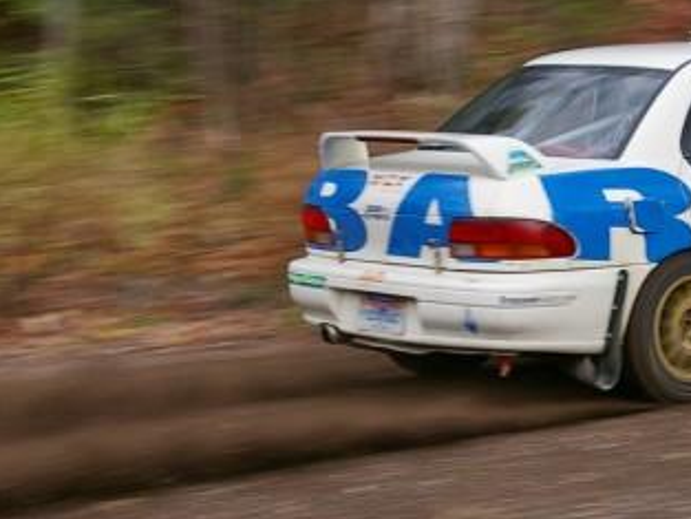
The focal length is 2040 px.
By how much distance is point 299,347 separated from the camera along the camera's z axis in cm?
1095

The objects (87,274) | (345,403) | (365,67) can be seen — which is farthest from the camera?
(365,67)

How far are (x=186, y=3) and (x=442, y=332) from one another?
25.1ft

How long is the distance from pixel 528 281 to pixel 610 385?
2.27 ft

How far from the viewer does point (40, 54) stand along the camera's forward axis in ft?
51.0

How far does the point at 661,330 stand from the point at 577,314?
0.50 meters

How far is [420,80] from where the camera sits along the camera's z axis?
16.2m

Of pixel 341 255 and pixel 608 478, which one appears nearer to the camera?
pixel 608 478

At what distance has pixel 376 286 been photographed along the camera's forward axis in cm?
913

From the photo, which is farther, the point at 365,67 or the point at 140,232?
the point at 365,67

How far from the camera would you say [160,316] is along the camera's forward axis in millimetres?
12439

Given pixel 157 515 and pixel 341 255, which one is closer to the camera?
pixel 157 515

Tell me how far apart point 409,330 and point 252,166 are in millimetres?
5660

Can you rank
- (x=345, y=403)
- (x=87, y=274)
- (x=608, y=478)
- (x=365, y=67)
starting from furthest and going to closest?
(x=365, y=67) → (x=87, y=274) → (x=345, y=403) → (x=608, y=478)

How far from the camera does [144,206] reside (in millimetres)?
13436

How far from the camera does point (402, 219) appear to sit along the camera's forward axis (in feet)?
29.7

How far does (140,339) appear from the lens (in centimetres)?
1190

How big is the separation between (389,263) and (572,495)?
1936 millimetres

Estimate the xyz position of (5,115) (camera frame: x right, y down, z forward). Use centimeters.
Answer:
(-233, -99, 1448)

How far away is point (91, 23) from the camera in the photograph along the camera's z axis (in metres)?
15.9

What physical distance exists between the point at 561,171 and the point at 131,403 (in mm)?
2396

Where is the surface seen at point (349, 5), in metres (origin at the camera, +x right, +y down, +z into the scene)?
(0.04, -2.11, 17.05)

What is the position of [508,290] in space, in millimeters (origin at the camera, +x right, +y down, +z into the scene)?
(691, 131, 8657)
